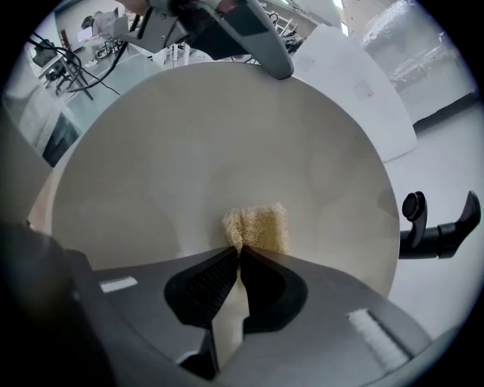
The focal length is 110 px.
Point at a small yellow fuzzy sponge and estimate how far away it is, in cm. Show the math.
Location: (257, 226)
Opposite edges: (225, 234), (287, 227)
Apparent span = √((287 − 225)² + (234 − 227)²) = 62 px
Physical span ≈ 6.6 cm
Depth = focal length × physical span ÷ apparent span = 110 × 6.6 ÷ 62 = 11.7 cm
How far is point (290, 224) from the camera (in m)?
0.113
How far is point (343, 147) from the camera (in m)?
0.102
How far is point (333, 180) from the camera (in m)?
0.112
